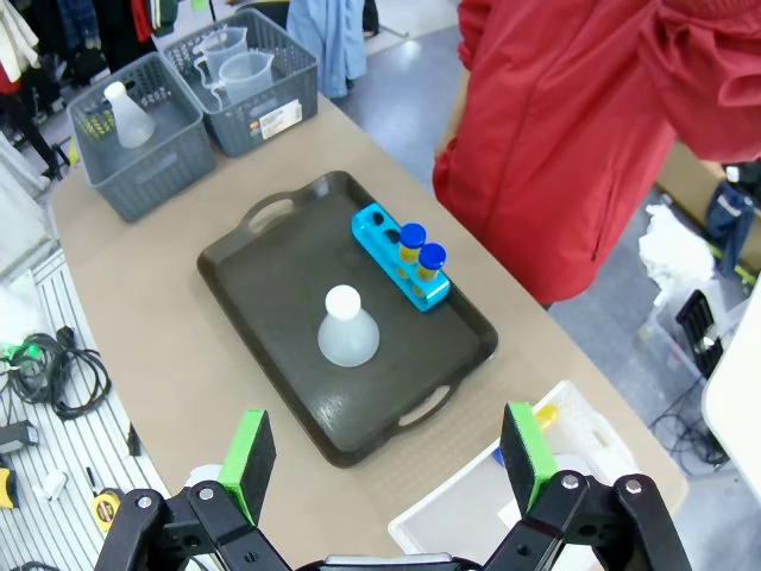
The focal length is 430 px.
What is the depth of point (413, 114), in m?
2.05
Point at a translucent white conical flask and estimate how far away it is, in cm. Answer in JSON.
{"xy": [346, 331], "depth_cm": 51.2}
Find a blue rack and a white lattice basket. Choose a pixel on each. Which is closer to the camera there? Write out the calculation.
Blue rack: pixel (392, 249), depth ≈ 59.6 cm
White lattice basket: pixel (476, 512), depth ≈ 50.9 cm
Comparison: 50.9 < 59.6
Answer: white lattice basket
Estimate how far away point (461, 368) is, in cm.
58.5
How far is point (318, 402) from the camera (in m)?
0.56
